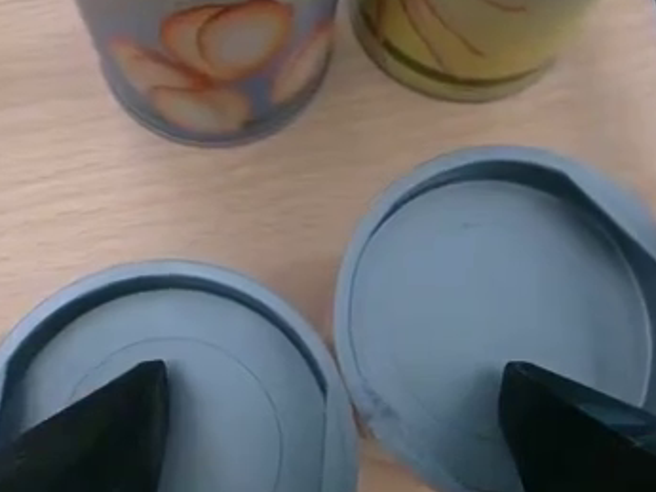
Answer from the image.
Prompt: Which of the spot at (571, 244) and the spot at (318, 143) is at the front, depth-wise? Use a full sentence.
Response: Weighing the spot at (571, 244) against the spot at (318, 143) for camera distance, the nearer is the spot at (571, 244).

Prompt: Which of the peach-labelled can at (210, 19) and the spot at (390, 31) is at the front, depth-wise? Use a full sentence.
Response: Weighing the peach-labelled can at (210, 19) against the spot at (390, 31) for camera distance, the nearer is the peach-labelled can at (210, 19).

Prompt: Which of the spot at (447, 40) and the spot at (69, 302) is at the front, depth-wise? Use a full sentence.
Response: Weighing the spot at (447, 40) against the spot at (69, 302) for camera distance, the nearer is the spot at (69, 302).

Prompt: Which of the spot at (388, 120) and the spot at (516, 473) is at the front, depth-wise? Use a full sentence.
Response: Weighing the spot at (388, 120) against the spot at (516, 473) for camera distance, the nearer is the spot at (516, 473).

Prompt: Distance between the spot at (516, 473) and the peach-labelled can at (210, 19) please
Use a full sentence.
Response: The estimated distance from the peach-labelled can at (210, 19) to the spot at (516, 473) is 9.9 centimetres.

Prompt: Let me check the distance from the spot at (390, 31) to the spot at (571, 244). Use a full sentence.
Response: As the crow flies, the spot at (390, 31) to the spot at (571, 244) is 8.2 centimetres.

